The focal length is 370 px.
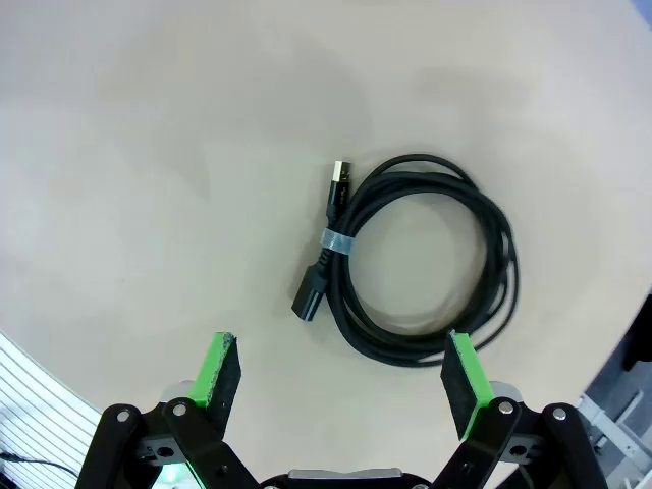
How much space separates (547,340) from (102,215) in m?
0.345

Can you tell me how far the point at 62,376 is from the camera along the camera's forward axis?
0.764ft

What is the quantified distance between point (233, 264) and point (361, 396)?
5.16 inches

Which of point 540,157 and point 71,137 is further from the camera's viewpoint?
point 540,157

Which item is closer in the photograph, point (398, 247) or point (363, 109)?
point (363, 109)

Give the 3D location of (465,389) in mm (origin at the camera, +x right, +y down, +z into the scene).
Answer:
(44, 44, 108)

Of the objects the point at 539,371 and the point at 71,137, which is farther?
the point at 539,371

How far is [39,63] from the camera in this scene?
6.98 inches

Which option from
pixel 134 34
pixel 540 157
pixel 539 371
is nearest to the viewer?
pixel 134 34

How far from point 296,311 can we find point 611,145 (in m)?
0.278

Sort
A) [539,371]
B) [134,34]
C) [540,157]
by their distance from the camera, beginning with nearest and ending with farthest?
[134,34]
[540,157]
[539,371]

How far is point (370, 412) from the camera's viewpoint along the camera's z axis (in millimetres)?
256

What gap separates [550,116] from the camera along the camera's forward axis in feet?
0.712

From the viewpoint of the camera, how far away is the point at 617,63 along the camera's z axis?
0.209m

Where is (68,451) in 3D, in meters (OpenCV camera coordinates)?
(-0.269, 0.206, 0.271)

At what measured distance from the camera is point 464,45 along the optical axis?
0.664 feet

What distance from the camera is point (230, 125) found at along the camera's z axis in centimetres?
20.4

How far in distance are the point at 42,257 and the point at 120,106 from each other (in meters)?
0.124

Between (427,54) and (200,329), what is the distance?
0.232 meters

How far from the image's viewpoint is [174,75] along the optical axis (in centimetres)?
19.3

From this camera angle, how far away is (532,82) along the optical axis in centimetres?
21.0

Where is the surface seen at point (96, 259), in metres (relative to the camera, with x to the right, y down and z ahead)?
(-0.157, 0.004, 0.214)

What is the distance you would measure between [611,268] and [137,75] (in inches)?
15.37
